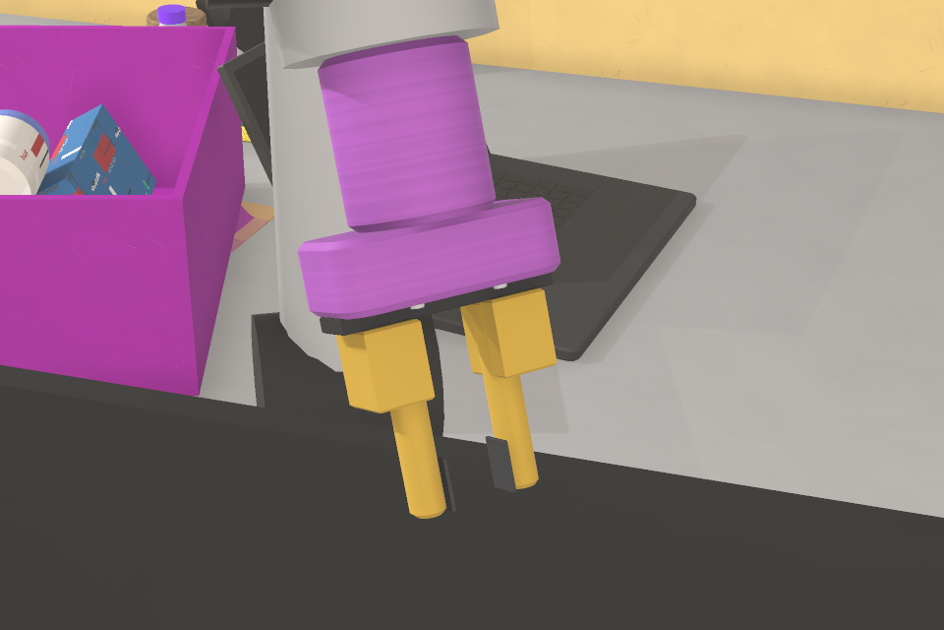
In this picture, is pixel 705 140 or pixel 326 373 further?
pixel 705 140

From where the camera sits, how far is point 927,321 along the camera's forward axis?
49.67 inches

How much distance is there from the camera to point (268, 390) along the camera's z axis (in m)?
0.885

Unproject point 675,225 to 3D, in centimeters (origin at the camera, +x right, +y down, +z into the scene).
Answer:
(19.8, -8.7, 139.6)

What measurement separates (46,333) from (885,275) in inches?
29.70

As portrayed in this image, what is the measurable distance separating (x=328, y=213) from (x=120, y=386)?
0.157 m

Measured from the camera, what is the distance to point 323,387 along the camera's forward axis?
891mm

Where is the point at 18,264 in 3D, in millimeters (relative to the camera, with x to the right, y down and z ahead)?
(-338, -38, 1064)

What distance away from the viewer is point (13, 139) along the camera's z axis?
3.941 ft

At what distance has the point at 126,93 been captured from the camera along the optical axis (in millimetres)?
1412

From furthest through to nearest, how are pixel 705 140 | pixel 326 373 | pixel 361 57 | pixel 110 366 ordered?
pixel 705 140
pixel 110 366
pixel 326 373
pixel 361 57

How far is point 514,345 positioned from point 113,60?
0.973 meters

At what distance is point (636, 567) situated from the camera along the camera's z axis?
77.2cm

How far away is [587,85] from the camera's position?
1.763m

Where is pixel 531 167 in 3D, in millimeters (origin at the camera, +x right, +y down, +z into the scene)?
(63, -155, 1508)

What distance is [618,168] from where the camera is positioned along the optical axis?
1540mm

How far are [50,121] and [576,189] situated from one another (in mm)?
532

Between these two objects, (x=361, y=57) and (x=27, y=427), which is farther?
(x=27, y=427)

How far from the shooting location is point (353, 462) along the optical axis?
78.6 centimetres

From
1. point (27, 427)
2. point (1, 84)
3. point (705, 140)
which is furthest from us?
point (705, 140)

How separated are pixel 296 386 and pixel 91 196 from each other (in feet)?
0.872

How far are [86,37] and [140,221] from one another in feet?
1.337

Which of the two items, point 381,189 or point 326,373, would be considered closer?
point 381,189
